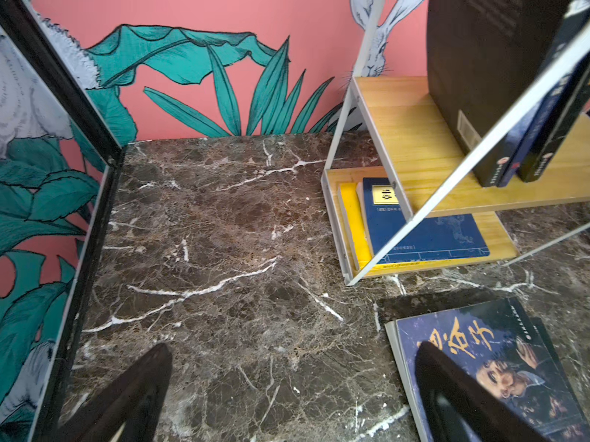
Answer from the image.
The spot at <431, 366> closer than the spot at <529, 67>? Answer: yes
Tell me how far into the scene the spot at <182, 51> sits, measured from the camera. Answer: That's 404 millimetres.
How much is the distance from the spot at <156, 396> to the spot at <431, 366>? Answer: I'd say 95 millimetres.
